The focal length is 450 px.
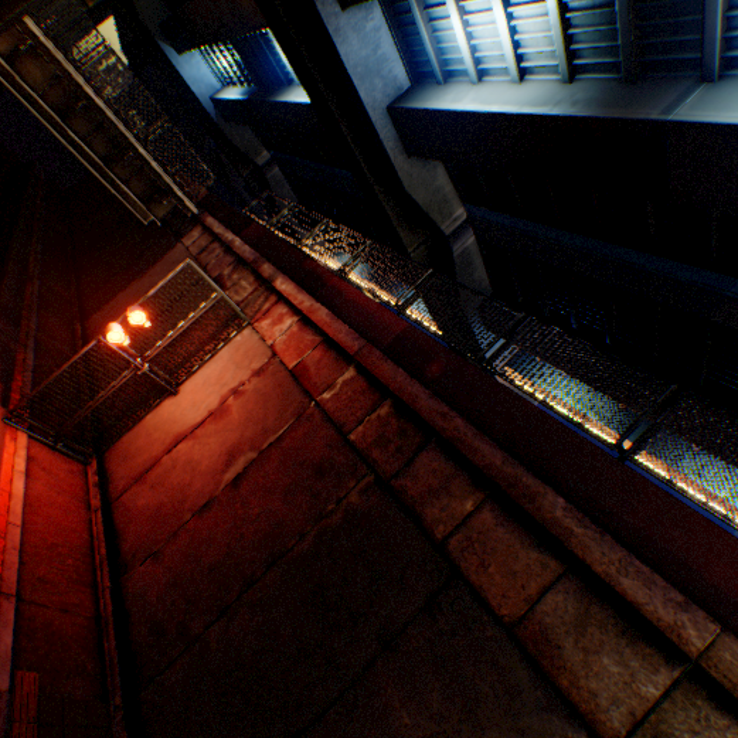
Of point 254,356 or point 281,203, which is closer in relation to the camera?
point 254,356

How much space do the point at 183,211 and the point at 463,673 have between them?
771 inches

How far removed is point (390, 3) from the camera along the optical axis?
49.4 ft

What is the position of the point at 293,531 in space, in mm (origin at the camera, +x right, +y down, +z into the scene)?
(-1150, 2466, 6929)

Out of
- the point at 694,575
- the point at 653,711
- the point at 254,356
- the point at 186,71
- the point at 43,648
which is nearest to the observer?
the point at 653,711

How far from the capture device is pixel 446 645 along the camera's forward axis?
5072mm

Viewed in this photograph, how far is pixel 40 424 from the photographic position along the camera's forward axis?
9.69 meters

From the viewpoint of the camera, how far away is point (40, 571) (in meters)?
7.14

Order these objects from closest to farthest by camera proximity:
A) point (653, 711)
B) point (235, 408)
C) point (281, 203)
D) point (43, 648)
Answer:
point (653, 711) < point (43, 648) < point (235, 408) < point (281, 203)

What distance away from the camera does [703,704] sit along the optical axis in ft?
12.8

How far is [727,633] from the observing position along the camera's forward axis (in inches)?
155

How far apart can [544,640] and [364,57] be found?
691 inches

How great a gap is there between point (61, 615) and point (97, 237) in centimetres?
2224

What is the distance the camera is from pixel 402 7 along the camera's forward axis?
14801mm

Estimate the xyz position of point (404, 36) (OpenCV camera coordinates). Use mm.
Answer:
(1224, -11748, 15744)

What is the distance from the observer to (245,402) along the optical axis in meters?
9.34

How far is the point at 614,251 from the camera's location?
58.2 feet

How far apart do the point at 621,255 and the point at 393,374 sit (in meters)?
14.3

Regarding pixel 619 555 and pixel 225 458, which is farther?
pixel 225 458

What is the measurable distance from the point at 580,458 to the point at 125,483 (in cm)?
887

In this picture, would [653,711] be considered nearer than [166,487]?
Yes

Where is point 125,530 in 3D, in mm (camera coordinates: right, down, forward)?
(-4696, 3096, 8764)

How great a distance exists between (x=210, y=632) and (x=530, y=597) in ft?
14.9
